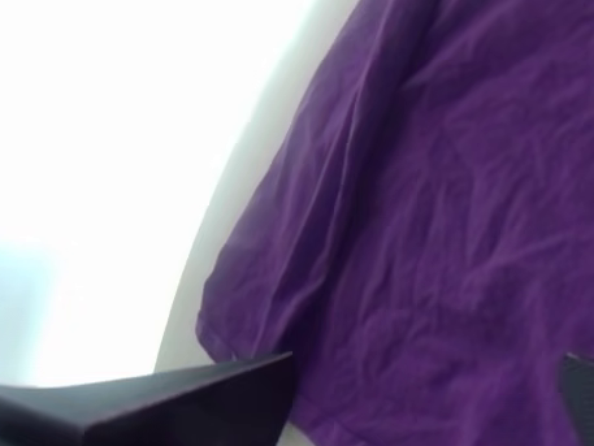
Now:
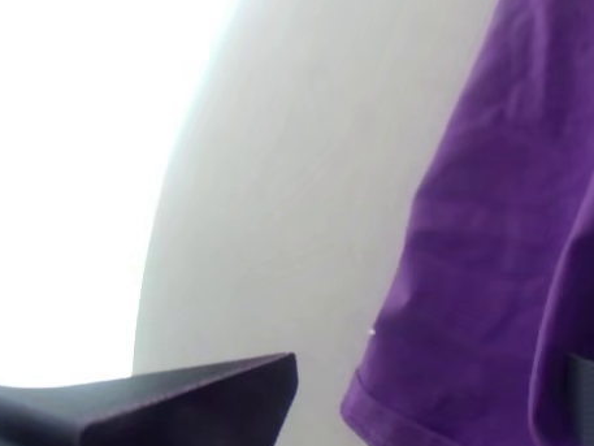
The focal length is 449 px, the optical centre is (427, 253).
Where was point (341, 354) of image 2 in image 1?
hidden
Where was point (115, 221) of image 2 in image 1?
[156, 280]
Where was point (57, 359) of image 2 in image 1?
[96, 374]
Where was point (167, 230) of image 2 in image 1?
[185, 301]
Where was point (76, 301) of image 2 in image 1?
[118, 333]
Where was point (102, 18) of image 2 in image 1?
[157, 121]
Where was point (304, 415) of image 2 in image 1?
hidden
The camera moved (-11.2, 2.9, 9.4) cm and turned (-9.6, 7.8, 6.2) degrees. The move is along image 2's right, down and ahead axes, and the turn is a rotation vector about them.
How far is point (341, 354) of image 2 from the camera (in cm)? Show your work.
Same point in image 1: hidden, so can't triangulate
Estimated depth ≈ 19.2 cm
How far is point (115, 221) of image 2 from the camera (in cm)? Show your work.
Same point in image 1: (156, 280)
Lens distortion: too large to triangulate
Estimated depth ≈ 39.9 cm
